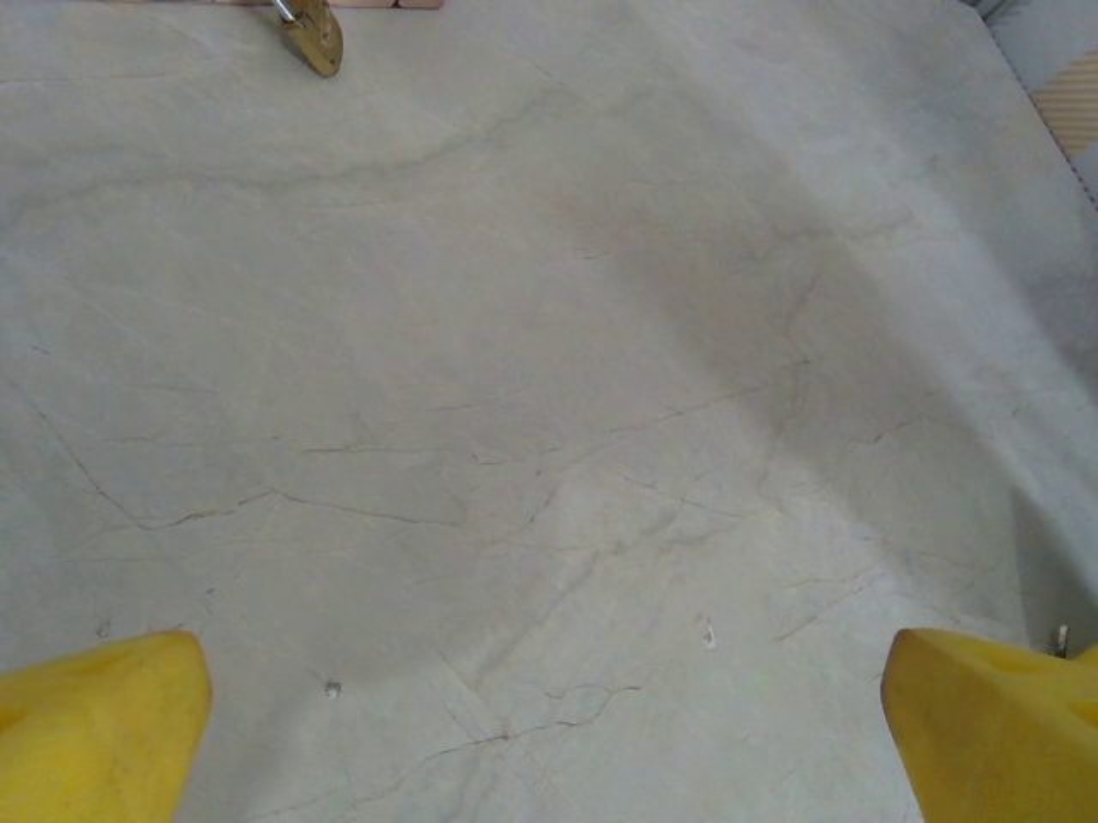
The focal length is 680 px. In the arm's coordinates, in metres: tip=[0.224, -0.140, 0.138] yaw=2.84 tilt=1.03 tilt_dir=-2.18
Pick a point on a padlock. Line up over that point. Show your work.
Padlock: at (316, 35)
Where the gripper would land: (350, 727)
Gap right in the picture ≈ -0.051 m
Gap up in the picture ≈ 0.245 m
Picture right, in the arm's axes = (cos(yaw), sin(yaw)) = (cos(2.84), sin(2.84)) = (-0.955, 0.297)
Picture up, in the arm's axes = (-sin(yaw), cos(yaw)) = (-0.297, -0.955)
Move = gap right * picture right + gap up * picture up = -0.051 * (-0.955, 0.297) + 0.245 * (-0.297, -0.955) = (-0.024, -0.249) m
New position = tip + move = (0.224, -0.140) + (-0.024, -0.249) = (0.200, -0.389) m
Length of the move = sqrt((-0.024)^2 + (-0.249)^2) = 0.250 m
Already lined up (within 0.02 m)? 0.250 >= 0.02, so no
